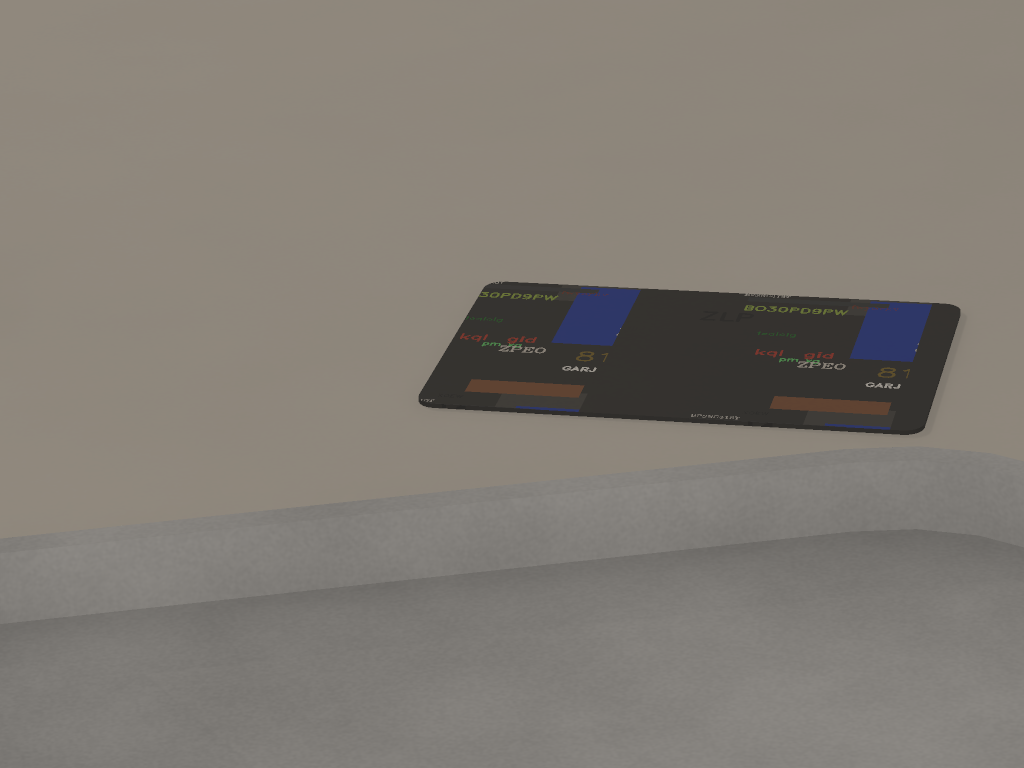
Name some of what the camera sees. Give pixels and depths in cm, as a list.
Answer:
- card [697,357]: 67.8 cm

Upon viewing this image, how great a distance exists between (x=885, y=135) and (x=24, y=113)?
0.176 m

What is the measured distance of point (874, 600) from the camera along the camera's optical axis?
1.926 feet

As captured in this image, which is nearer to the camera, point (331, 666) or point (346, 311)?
point (331, 666)

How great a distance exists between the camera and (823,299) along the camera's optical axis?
699 millimetres

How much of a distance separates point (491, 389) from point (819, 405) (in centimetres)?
5.6

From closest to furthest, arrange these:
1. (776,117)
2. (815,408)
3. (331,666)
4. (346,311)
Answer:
(331,666), (815,408), (346,311), (776,117)

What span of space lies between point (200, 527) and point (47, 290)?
13.8 cm

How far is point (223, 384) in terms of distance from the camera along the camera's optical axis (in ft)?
2.223

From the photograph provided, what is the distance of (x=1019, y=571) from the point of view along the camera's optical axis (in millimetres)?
594

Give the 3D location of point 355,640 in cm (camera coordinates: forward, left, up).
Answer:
(58.2, 2.3, -3.8)

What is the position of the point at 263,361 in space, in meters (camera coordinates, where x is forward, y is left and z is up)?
(0.686, 0.043, 0.004)

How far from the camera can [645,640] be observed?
0.578 m

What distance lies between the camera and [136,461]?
0.650 meters

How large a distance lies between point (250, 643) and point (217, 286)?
0.484ft

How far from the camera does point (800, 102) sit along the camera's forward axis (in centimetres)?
79.4

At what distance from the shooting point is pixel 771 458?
1.989ft

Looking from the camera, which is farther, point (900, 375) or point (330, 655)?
point (900, 375)
